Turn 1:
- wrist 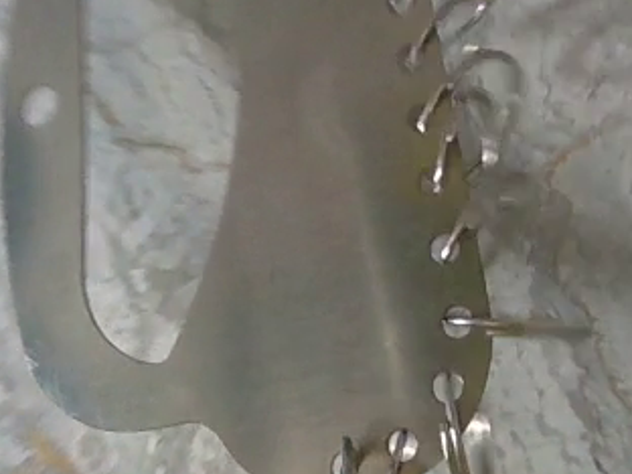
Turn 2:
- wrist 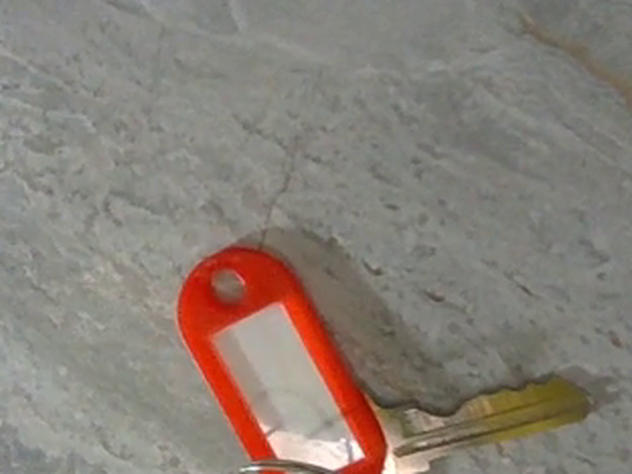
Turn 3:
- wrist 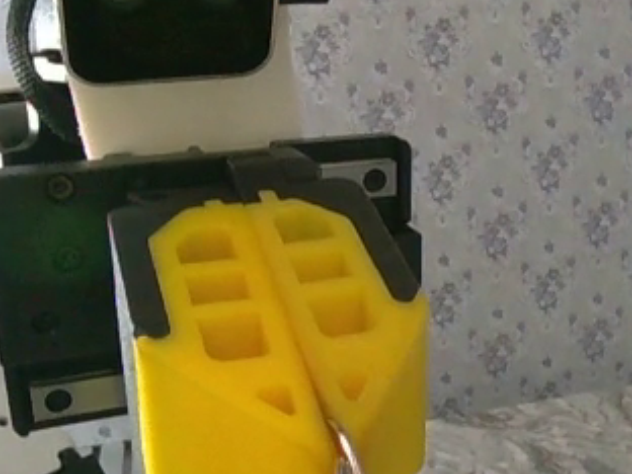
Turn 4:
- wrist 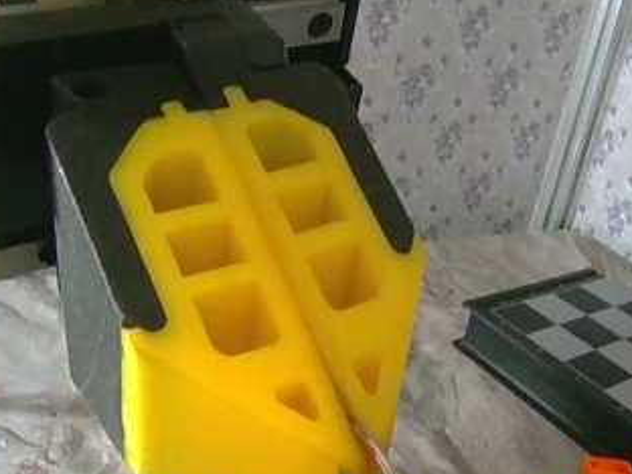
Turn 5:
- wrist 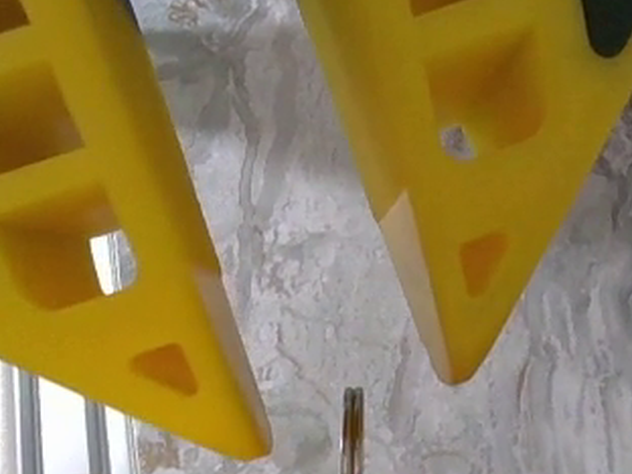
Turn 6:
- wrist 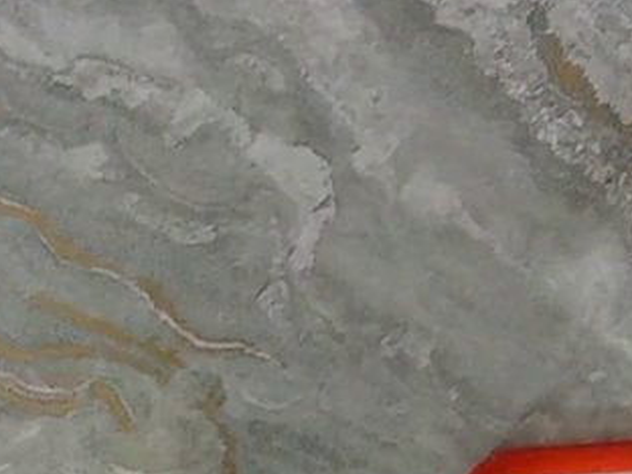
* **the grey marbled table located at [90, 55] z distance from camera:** 0.107 m
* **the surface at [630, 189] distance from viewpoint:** 0.110 m
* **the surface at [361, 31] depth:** 0.107 m
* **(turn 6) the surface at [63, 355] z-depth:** 0.111 m
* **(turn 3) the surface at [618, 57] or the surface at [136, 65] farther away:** the surface at [618, 57]
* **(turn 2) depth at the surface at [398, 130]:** 0.122 m
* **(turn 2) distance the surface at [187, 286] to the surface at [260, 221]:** 0.017 m
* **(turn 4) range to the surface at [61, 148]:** 0.121 m
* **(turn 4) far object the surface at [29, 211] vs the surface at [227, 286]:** the surface at [29, 211]
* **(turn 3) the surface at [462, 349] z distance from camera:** 0.822 m
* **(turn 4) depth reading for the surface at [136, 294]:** 0.110 m
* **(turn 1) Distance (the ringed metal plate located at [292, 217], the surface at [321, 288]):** 0.014 m
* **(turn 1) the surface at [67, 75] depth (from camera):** 0.165 m
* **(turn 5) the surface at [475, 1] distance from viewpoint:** 0.071 m
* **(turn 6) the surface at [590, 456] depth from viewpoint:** 0.111 m
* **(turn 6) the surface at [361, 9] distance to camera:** 0.107 m
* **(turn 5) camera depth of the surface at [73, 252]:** 0.085 m
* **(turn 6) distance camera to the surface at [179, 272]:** 0.110 m
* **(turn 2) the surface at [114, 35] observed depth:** 0.127 m
